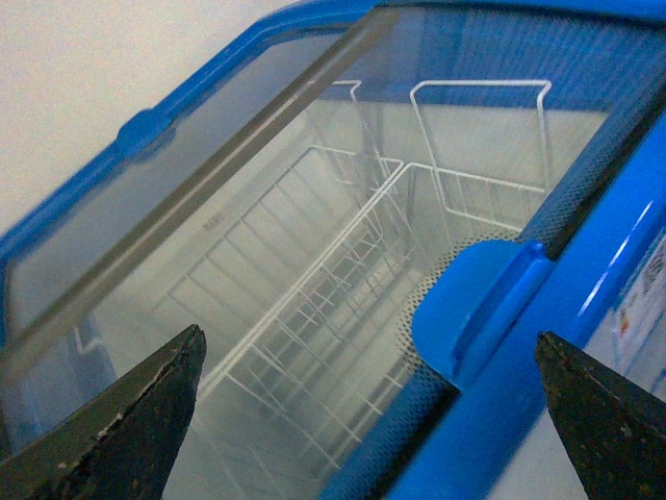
- Which is farther from the spot the photo was taken from, the spot at pixel 135,260 or the spot at pixel 628,189?
- the spot at pixel 135,260
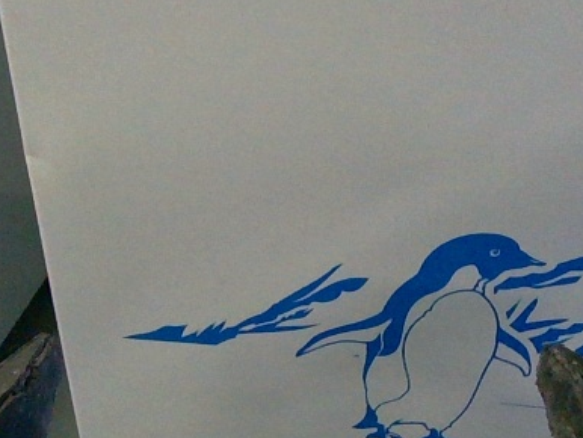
- Which is farther from the spot the photo was taken from, the spot at pixel 308,375 or the spot at pixel 174,166?
- the spot at pixel 308,375
